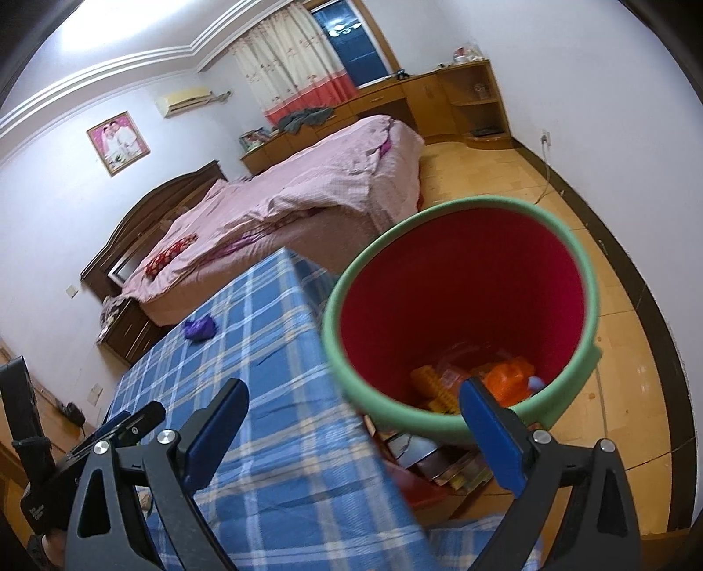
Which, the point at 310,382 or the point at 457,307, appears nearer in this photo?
the point at 310,382

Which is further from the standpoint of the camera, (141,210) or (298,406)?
(141,210)

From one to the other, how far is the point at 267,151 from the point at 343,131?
1.687 meters

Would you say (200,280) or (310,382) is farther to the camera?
(200,280)

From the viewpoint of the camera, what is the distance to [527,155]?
139.3 cm

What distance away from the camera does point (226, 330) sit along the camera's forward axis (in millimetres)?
366

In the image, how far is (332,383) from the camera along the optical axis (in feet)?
0.710

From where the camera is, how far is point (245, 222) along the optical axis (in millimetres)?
965

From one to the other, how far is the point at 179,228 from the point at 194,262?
119.8cm

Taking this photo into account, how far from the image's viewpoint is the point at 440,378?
36.1cm

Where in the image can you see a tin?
(422, 457)

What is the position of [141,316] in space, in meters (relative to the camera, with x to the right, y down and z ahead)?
(-1.569, 0.079, 1.562)

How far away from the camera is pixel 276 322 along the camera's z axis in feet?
1.049

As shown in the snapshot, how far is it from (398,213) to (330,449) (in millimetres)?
879

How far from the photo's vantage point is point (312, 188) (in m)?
0.779

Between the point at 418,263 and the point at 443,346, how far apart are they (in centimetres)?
15.0

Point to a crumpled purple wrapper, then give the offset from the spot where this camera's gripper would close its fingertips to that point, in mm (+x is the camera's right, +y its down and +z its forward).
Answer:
(200,329), offset (-240, 0, 245)

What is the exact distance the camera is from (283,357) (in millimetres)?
268

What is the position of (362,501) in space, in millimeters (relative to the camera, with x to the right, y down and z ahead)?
(6, 121, 136)
